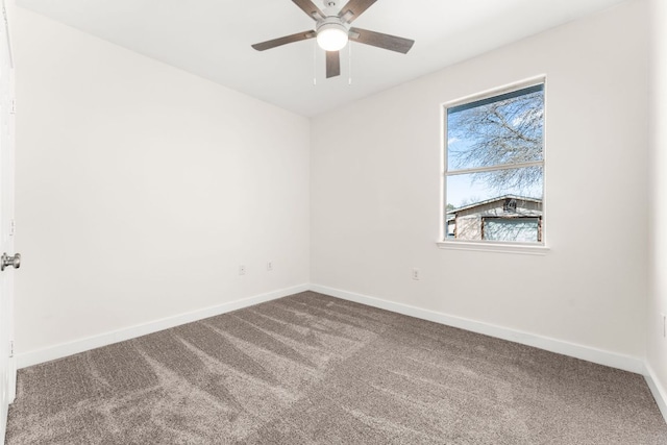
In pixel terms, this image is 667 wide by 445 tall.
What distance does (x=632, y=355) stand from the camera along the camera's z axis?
2.08 meters

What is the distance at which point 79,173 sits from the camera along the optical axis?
2.38 metres

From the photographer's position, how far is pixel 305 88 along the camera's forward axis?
340 centimetres

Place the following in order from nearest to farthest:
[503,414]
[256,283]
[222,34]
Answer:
[503,414], [222,34], [256,283]

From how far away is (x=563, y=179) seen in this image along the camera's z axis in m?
2.34

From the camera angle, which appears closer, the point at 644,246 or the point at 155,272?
the point at 644,246

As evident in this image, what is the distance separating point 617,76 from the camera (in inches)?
83.2

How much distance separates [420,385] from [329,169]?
9.58ft

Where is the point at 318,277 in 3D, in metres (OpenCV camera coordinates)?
(-0.22, 0.81, 4.26)

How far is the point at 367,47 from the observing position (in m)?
2.61

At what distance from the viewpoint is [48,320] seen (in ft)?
7.34

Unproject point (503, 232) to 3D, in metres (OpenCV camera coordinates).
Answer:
(1.61, 0.10, 2.76)

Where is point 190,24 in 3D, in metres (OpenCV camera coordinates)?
(-1.14, -1.57, 2.32)

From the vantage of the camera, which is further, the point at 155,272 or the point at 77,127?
the point at 155,272

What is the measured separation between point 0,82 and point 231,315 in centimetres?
256

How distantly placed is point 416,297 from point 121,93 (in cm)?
349

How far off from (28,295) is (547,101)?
4.30 meters

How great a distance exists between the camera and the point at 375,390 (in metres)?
1.86

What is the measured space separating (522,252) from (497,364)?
3.18 feet

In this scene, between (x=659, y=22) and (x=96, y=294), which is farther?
(x=96, y=294)

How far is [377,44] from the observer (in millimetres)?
2078

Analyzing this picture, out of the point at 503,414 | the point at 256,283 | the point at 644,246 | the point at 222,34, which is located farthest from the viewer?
the point at 256,283

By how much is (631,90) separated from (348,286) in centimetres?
318
